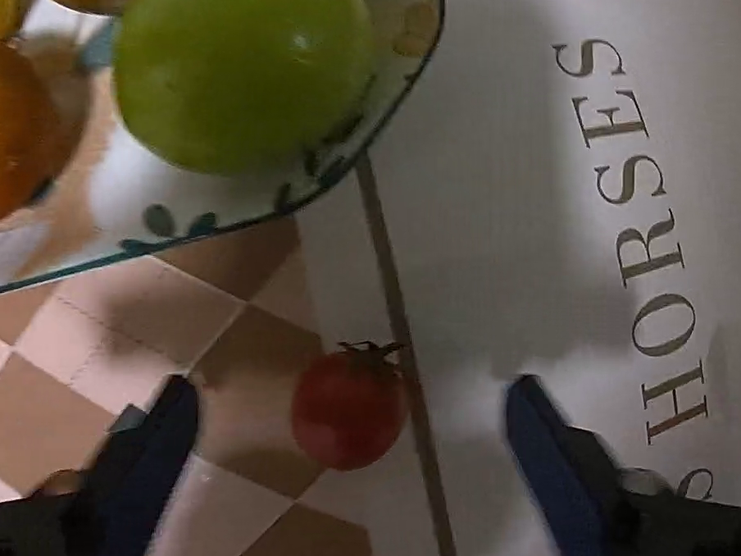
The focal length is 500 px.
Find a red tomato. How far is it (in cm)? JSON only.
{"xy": [347, 404], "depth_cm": 11.2}
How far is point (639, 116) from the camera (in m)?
0.149
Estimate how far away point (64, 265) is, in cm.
11.1
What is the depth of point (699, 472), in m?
0.133
